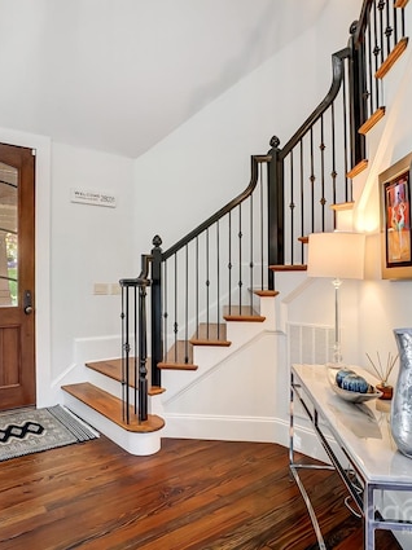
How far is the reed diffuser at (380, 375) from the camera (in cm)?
187.8
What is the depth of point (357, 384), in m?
1.60
